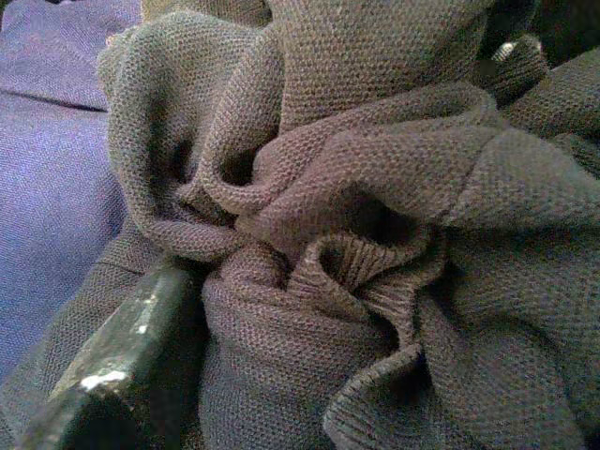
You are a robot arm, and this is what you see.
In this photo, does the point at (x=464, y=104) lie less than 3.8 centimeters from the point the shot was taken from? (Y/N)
N

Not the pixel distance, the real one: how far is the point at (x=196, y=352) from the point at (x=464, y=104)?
6.3 centimeters

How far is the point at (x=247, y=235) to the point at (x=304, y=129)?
2.3 centimeters

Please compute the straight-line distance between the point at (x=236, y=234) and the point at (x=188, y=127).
2.6 centimeters

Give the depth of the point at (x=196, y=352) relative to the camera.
7.0 centimeters

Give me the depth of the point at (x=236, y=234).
7.3 centimeters

